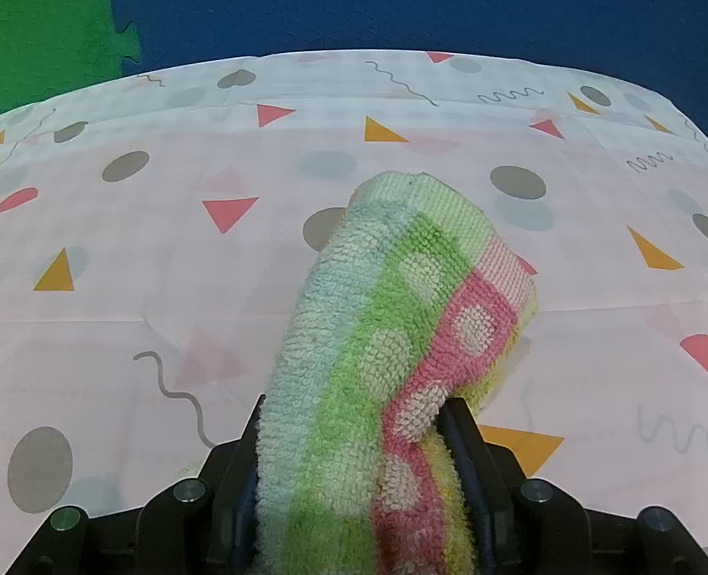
<question>Looking at this photo, what's the depth of the point at (180, 199)? (in meters)</question>
<answer>around 0.198 m</answer>
<question>How far is the point at (125, 390) from where the picture was taken? (in meters)</question>
<answer>around 0.129 m</answer>
<question>Answer this for the image: the point at (5, 161) closer to the camera than the point at (348, 311)? Answer yes or no.</question>
<answer>no</answer>
<question>Guess how far the point at (388, 184) is from the lens. (in meters)</question>
<answer>around 0.112 m</answer>
<question>Between the point at (592, 212) and the point at (139, 266), which is further from where the shot was taken?</question>
<answer>the point at (592, 212)</answer>
